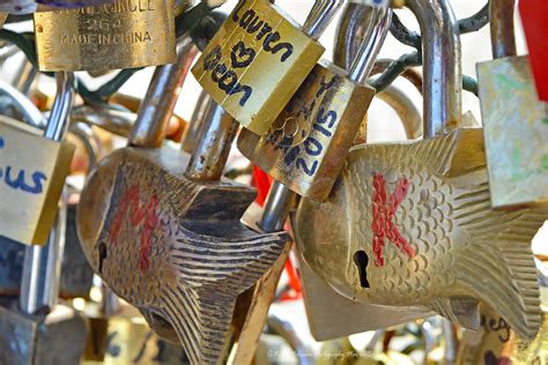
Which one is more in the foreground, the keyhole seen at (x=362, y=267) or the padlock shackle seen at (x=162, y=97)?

The keyhole

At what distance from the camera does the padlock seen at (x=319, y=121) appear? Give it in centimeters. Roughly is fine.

About 56 cm

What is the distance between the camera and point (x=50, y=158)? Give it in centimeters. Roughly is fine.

About 64 cm

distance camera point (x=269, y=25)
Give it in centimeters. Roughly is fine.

About 56 cm

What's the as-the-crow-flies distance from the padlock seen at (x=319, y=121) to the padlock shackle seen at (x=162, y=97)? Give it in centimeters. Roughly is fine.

About 11 cm

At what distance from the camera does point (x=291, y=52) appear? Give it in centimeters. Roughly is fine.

About 55 cm

